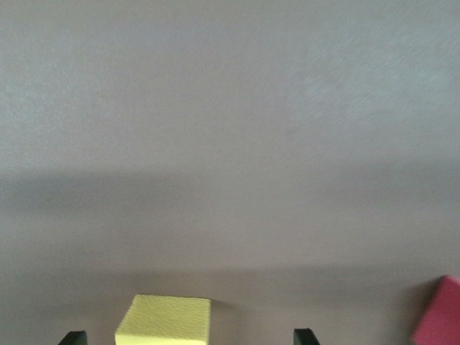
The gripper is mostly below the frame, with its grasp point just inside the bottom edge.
Image-frame vertical shift to point the jaws at the small matte yellow foam cube at pixel (162, 336): down
left or right from the fingertips to the reddish-pink block at pixel (459, 331): right
fingertip-to-small matte yellow foam cube at pixel (162, 336) lateral offset: 0.021 m left
the small matte yellow foam cube at pixel (162, 336) distance along gripper axis: 0.047 m
forward reach from the gripper tips to the reddish-pink block at pixel (459, 331): 0.068 m
